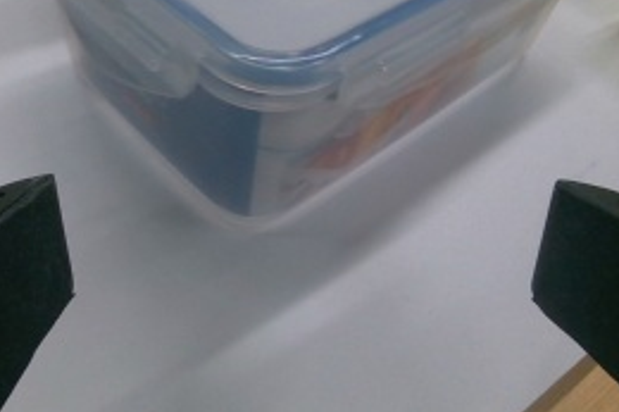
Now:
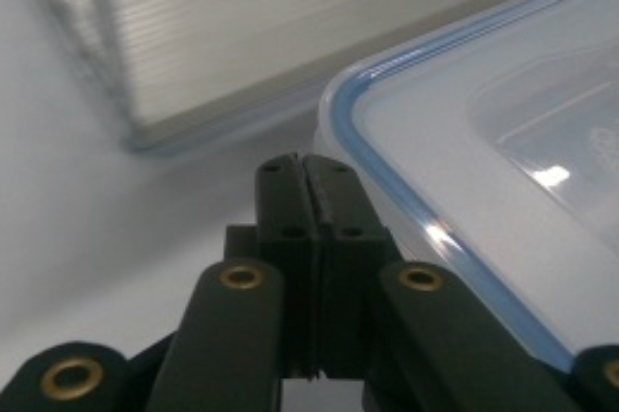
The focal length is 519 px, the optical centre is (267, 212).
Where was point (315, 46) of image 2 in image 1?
out of view
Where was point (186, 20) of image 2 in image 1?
out of view
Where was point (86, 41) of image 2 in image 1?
out of view
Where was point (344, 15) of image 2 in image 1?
out of view
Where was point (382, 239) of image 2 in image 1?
on the gripper
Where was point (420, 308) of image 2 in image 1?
on the gripper
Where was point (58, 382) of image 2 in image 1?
on the gripper
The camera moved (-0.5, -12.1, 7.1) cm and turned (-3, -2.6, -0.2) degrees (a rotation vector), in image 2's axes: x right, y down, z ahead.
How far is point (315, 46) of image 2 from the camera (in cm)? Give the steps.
Same point in image 1: out of view, so can't triangulate
Depth ≈ 20.0 cm
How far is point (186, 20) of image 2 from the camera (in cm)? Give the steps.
Same point in image 1: out of view, so can't triangulate
Depth ≈ 20.4 cm
